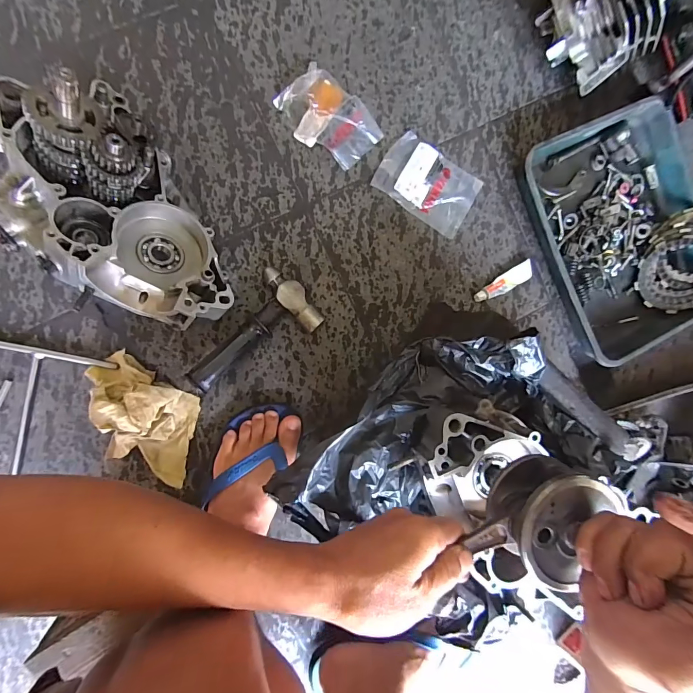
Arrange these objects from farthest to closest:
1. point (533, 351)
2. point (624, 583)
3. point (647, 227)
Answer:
point (647, 227)
point (533, 351)
point (624, 583)

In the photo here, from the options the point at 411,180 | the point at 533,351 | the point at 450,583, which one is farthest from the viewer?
the point at 411,180

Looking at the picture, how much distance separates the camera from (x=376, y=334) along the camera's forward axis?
552 mm

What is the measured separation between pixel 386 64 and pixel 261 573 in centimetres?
64.3

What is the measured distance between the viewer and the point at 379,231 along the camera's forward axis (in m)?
0.545

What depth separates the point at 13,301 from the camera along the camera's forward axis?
468mm

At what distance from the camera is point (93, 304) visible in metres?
0.485

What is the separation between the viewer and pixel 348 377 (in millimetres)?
549

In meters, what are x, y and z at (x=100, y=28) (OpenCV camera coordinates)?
(-0.316, -0.410, 0.472)

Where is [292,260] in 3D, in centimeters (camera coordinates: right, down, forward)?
(-7.7, -12.4, 52.5)

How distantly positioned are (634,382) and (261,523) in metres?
0.641

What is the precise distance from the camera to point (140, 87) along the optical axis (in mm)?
482

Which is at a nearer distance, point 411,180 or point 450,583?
point 450,583

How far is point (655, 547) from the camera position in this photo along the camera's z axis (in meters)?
0.212

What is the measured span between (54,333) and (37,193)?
18.4 cm

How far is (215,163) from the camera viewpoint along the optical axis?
19.81 inches

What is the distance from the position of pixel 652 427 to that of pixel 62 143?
87.6cm

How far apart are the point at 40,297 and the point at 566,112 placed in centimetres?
81.6

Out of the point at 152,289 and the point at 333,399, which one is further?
the point at 333,399

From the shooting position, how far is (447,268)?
0.565 meters

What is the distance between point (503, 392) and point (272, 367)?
1.042ft

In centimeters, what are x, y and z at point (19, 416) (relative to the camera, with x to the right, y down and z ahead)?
(-42.2, 9.0, 47.4)
